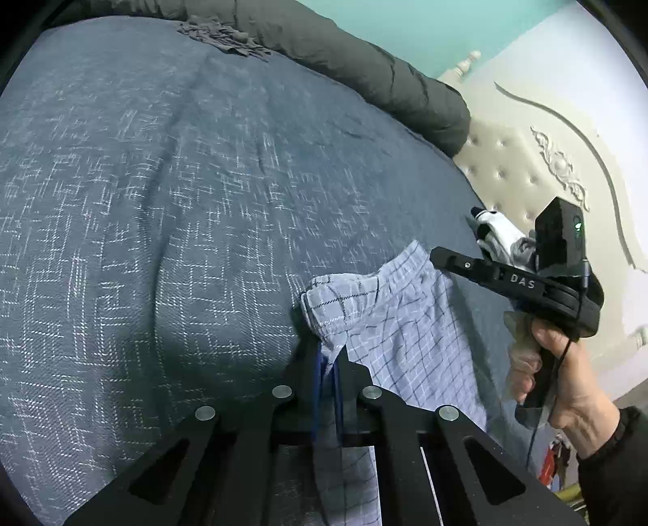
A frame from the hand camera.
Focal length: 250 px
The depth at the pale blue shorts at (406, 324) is 18.4 centimetres.
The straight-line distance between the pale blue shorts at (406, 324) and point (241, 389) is 12.9 centimetres.
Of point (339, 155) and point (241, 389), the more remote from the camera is point (339, 155).
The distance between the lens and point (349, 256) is 20.3 centimetres.
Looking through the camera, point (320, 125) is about 32.0 centimetres away.
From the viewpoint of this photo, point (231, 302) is 12.5 centimetres away.
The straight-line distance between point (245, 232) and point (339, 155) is 20.6 centimetres.
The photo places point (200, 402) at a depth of 9.2 centimetres.
